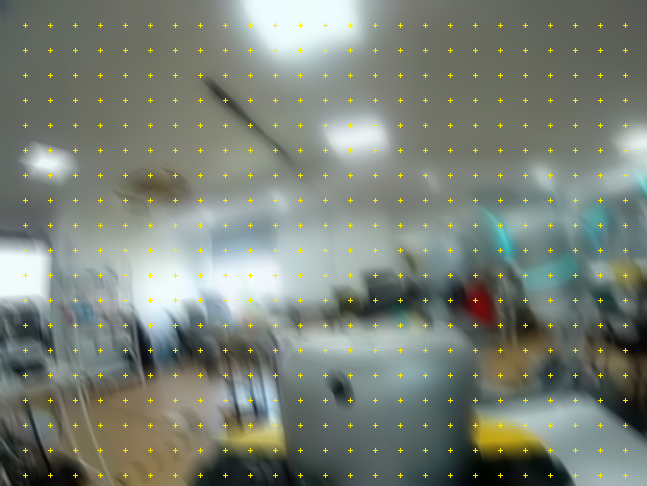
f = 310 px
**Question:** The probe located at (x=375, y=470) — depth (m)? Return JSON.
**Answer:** {"answer_m": 0.06}

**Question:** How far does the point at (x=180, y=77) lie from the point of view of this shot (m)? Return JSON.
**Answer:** {"answer_m": 1.94}

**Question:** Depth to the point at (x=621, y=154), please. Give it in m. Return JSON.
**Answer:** {"answer_m": 2.82}

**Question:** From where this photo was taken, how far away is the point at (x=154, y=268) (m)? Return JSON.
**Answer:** {"answer_m": 4.82}

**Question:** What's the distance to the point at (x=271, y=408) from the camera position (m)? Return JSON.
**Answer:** {"answer_m": 2.46}

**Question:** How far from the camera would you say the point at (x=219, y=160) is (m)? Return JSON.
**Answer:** {"answer_m": 3.45}

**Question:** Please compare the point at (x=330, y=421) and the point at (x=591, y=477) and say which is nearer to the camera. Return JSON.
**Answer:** {"answer": "point at (x=330, y=421)"}

